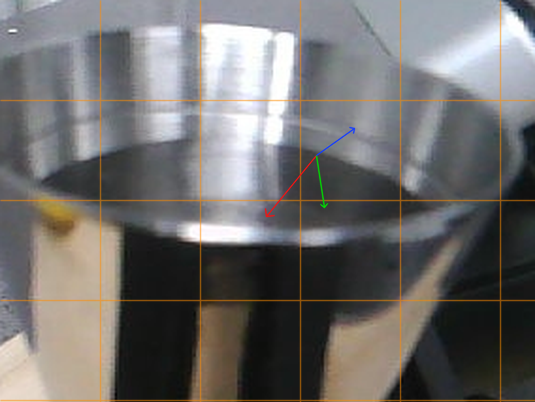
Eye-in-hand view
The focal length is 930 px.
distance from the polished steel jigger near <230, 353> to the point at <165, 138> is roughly 4.3 centimeters
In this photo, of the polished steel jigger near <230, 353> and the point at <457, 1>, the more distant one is the point at <457, 1>.
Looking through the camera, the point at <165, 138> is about 10.4 centimeters away.
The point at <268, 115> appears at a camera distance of 10.6 centimeters.
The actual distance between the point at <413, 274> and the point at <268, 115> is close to 4.2 centimeters.
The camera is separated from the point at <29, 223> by 6.5 centimeters.
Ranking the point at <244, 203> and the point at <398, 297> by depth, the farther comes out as the point at <244, 203>.
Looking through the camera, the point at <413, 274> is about 6.8 centimeters away.
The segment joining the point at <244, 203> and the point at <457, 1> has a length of 11.4 centimeters.
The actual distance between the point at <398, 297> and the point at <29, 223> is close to 2.7 centimeters.
